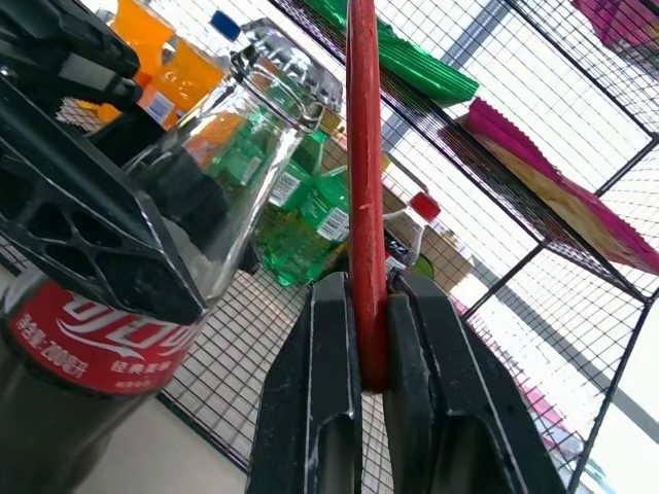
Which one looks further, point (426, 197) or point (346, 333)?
point (426, 197)

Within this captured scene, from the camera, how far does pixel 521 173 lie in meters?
0.237

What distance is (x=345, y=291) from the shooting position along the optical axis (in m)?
0.083

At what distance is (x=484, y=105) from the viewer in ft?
0.703

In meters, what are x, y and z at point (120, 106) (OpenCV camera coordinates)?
(-0.075, -0.051, 0.148)

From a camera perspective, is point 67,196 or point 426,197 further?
point 426,197

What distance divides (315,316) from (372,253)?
0.018 meters

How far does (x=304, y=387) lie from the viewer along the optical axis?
61 mm

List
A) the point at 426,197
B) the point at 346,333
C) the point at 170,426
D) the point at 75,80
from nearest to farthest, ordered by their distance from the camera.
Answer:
1. the point at 346,333
2. the point at 75,80
3. the point at 170,426
4. the point at 426,197

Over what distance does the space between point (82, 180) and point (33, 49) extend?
0.052 metres

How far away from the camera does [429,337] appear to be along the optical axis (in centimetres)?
6.8

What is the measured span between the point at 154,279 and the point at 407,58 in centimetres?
18.8

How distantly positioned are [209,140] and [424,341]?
0.286 feet

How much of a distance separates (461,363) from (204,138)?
95 mm

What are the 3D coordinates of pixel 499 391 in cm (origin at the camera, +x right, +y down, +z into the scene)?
(2.6, 2.2, 6.1)

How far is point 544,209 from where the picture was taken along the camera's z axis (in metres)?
0.254

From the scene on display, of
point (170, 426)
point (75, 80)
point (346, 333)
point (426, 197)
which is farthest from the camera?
point (426, 197)

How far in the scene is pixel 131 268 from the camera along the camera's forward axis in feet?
0.297

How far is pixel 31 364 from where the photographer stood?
0.116 meters

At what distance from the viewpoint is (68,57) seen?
11.1 cm

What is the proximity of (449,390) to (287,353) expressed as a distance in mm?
26

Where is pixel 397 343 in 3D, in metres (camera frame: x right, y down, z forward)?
(0.012, 0.016, 0.069)

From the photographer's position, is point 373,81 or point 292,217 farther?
point 292,217
